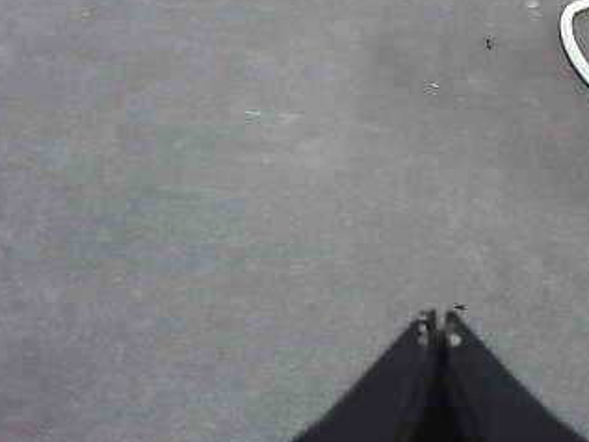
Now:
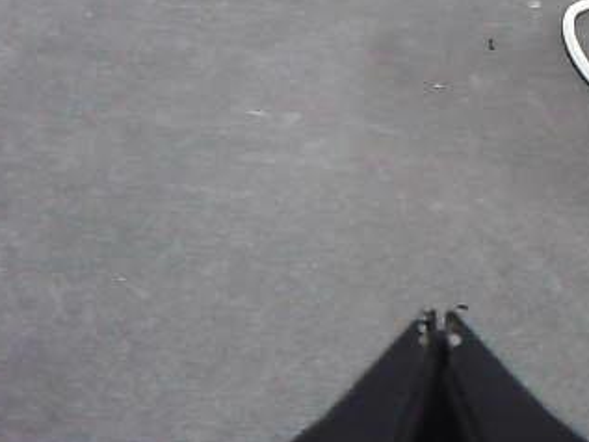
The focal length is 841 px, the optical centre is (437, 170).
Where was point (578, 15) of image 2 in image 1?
[576, 15]
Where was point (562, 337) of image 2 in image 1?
[559, 337]
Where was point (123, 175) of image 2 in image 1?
[120, 175]
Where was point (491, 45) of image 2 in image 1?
[489, 45]
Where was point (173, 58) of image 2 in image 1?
[170, 58]
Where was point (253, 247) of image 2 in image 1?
[250, 248]
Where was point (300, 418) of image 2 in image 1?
[296, 419]
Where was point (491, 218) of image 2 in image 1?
[488, 218]
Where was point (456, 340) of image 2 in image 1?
on the gripper
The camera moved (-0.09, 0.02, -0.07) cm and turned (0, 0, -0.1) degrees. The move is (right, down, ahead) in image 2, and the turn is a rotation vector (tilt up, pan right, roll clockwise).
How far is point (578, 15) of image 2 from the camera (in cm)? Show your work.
Same point in image 1: (576, 15)
Lens distortion: small
Without the rotation = (576, 15) rotated by (0, 0, 0.1) degrees = (576, 15)
Parallax in x = 576 - 578 = -2 px, too small to triangulate
Estimated depth ~ 58.6 cm
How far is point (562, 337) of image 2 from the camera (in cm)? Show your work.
Same point in image 1: (559, 337)
Lens distortion: small
Without the rotation = (559, 337) rotated by (0, 0, 0.1) degrees = (559, 337)
Parallax in x = 559 - 562 = -3 px, too small to triangulate
Estimated depth ~ 31.2 cm
